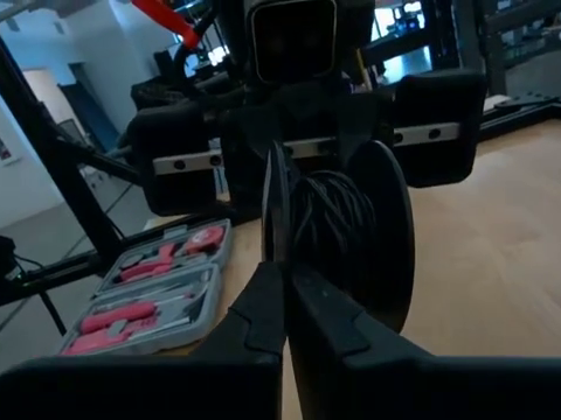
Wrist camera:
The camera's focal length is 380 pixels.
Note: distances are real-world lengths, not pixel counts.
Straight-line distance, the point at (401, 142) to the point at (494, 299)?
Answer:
Around 19.2 centimetres
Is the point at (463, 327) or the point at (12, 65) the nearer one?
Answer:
The point at (463, 327)
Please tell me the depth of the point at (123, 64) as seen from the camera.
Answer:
Around 491.2 centimetres
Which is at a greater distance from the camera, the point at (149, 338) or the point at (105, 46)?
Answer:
The point at (105, 46)
